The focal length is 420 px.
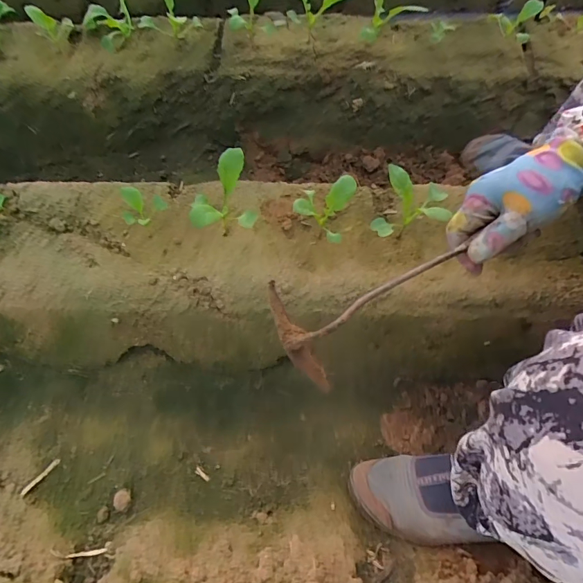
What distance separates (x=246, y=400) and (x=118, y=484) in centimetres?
20.9

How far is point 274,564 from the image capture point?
484mm

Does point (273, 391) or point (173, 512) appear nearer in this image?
point (173, 512)

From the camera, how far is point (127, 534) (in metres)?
0.524

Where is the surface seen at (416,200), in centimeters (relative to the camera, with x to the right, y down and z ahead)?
(19.5, -14.2, 65.3)

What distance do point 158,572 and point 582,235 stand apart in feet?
2.352

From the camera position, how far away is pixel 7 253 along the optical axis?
2.130ft

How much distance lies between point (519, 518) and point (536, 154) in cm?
30.1

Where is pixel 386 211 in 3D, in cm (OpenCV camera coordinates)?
(14.9, -12.5, 65.6)

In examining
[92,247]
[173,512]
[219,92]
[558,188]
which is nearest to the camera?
[558,188]

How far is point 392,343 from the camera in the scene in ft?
2.030

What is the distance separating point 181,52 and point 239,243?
49.9 cm

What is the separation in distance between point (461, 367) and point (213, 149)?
63.2cm

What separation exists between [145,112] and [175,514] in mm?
743

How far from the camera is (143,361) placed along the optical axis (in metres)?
0.652

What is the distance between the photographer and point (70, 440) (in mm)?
619

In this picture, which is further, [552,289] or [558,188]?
[552,289]

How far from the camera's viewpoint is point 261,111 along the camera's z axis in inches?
32.90

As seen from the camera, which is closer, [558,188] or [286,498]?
[558,188]

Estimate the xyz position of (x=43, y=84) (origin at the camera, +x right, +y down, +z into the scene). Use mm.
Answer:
(-520, -435, 879)

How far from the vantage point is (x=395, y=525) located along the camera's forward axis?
0.508 metres

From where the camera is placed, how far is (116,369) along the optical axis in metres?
0.667

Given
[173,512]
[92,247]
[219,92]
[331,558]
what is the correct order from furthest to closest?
[219,92] → [92,247] → [173,512] → [331,558]
